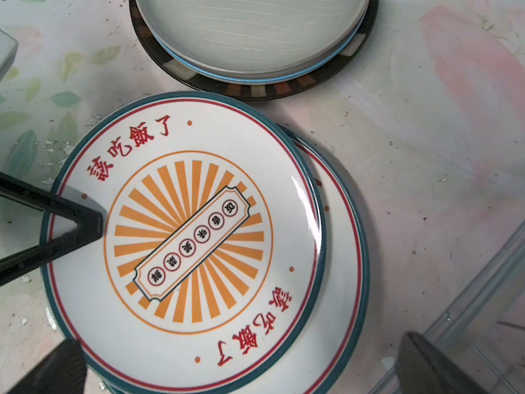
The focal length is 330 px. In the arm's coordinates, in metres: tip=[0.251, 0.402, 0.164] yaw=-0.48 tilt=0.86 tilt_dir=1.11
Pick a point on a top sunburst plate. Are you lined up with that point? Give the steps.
Top sunburst plate: at (216, 180)
Spot straight below the gripper: (238, 331)
Offset right in the picture ≈ -0.015 m
Offset up in the picture ≈ 0.091 m
Picture right, in the arm's axes = (cos(yaw), sin(yaw)) = (cos(-0.48), sin(-0.48)) = (0.887, -0.462)
Picture up, in the arm's axes = (-sin(yaw), cos(yaw)) = (0.462, 0.887)
Move = offset right × picture right + offset up × picture up = -0.015 × (0.887, -0.462) + 0.091 × (0.462, 0.887) = (0.029, 0.088) m
Goal = tip + move = (0.251, 0.402) + (0.029, 0.088) = (0.280, 0.490) m
Distance to move = √(0.029² + 0.088²) = 0.093 m
Lined up (within 0.02 m)? 0.093 ≥ 0.02, so no
